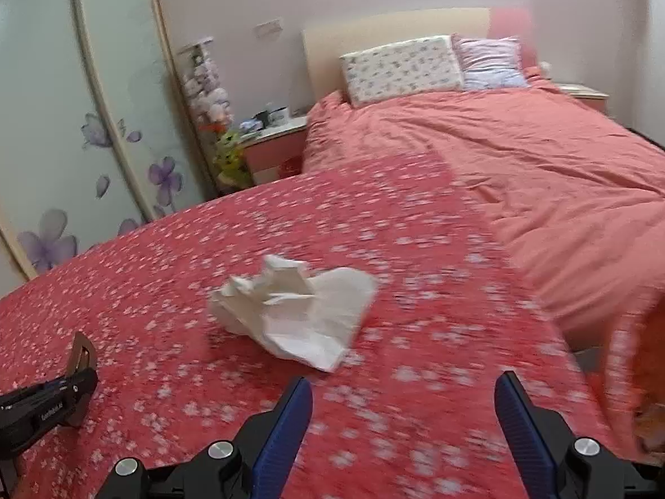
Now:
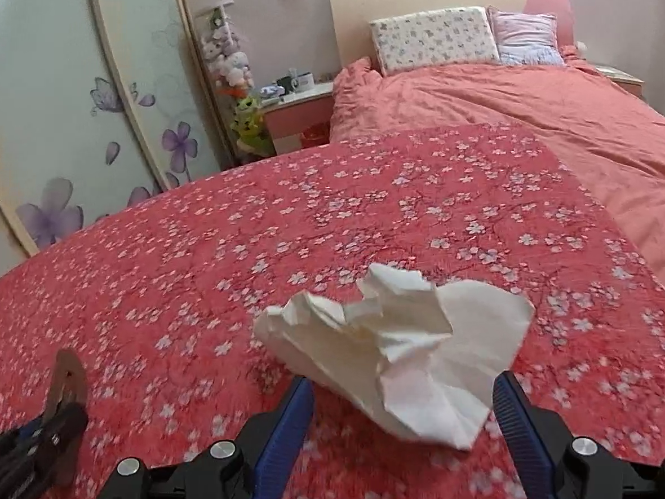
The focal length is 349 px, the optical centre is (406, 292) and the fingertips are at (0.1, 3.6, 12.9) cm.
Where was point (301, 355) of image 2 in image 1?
[230, 315]
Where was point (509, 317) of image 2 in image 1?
[362, 288]
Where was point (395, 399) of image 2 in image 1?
[275, 331]
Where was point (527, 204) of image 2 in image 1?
[414, 215]
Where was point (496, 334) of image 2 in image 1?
[353, 300]
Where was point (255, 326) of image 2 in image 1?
[209, 306]
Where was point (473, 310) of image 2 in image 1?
[340, 285]
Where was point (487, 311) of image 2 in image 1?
[349, 285]
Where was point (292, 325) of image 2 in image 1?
[226, 296]
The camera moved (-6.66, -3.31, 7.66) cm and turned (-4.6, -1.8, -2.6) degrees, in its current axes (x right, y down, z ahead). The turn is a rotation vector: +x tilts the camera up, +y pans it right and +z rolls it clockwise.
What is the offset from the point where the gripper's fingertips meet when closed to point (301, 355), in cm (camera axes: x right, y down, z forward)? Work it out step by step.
Match in image 1: (230, 315)
Lens distortion: large, but it has little effect on this depth
Without the rotation = (230, 315) rotated by (4.6, 1.8, 2.6) degrees = (244, 279)
Parallax in y = 279 - 355 = -76 px
Pixels from centre = 279 - 292 = -13 px
Depth = (focal length × move down - pixels from centre × move ahead) / parallax = (349 × (-3.31) - (-13) × 7.66) / (-76) = (-1155.19 - (-99.58)) / (-76) = -1055.61 / (-76) = 13.9 cm
Right of the camera ≈ -4.4 cm
Down from the camera ≈ 2.6 cm
From the fingertips = (right, down, depth) - fingertips = (-4.4, 2.6, 13.9) - (0.1, 3.6, 12.9) = (-4.5, -1.0, 1.0) cm
If I closed now, would that point be between the fingertips? maybe
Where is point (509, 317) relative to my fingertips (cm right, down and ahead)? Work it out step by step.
Match in image 1: (362, 288)
Lens distortion: small
Without the rotation = (362, 288) rotated by (4.6, 1.8, 2.6) degrees = (374, 258)
Parallax in x = 374 - 509 = -135 px
Pixels from centre = 374 - 406 = -32 px
Depth = (focal length × move right - pixels from centre × move ahead) / parallax = (349 × (-6.66) - (-32) × 7.66) / (-135) = (-2324.34 - (-245.12)) / (-135) = -2079.22 / (-135) = 15.4 cm
Right of the camera ≈ 4.7 cm
Down from the camera ≈ 1.1 cm
From the fingertips = (right, down, depth) - fingertips = (4.7, 1.1, 15.4) - (0.1, 3.6, 12.9) = (4.6, -2.5, 2.5) cm
If I closed now, would that point be between the fingertips? no
